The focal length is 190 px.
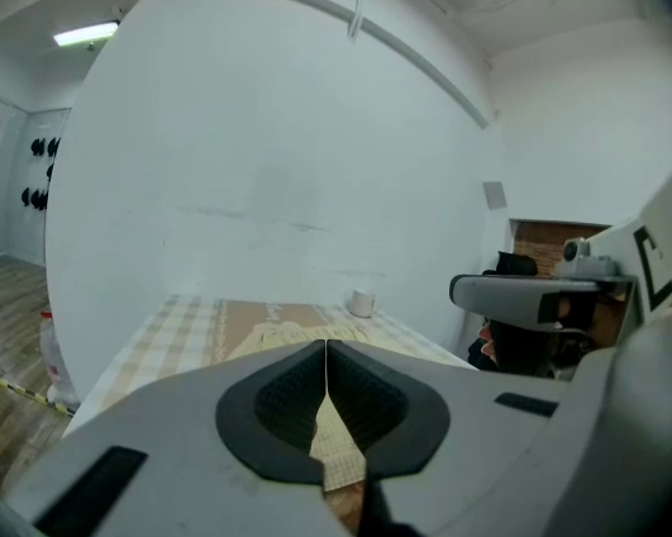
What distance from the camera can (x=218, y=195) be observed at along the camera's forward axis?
0.498m

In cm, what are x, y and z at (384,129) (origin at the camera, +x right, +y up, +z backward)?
(22.0, 59.6, -69.7)

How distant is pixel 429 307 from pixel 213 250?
1113 millimetres

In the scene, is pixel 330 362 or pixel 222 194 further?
pixel 222 194

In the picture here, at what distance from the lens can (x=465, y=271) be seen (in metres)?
1.192

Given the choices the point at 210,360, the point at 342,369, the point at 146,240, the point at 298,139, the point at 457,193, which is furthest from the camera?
the point at 457,193

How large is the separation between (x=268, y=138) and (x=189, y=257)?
18.37 inches

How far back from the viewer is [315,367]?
0.098 metres

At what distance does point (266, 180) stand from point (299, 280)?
36.4 cm

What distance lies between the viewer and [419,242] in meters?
0.915

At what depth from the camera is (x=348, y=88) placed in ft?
1.920

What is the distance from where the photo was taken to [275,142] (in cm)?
53.1

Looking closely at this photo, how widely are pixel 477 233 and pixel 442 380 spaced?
4.993 ft

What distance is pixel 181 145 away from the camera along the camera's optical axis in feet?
1.328

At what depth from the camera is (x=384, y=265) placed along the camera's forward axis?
2.755ft

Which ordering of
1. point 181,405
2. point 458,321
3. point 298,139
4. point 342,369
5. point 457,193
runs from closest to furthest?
point 181,405, point 342,369, point 298,139, point 457,193, point 458,321

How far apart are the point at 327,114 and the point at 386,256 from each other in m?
0.630

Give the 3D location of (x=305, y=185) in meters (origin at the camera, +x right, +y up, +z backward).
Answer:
(-0.103, 0.286, -0.612)

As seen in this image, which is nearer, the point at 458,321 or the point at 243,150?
the point at 243,150

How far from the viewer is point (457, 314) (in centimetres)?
126.4

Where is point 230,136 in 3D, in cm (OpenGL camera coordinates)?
(-32.9, 41.5, -46.6)

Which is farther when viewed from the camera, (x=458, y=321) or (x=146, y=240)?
(x=458, y=321)

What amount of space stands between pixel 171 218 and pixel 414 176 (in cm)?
99.8
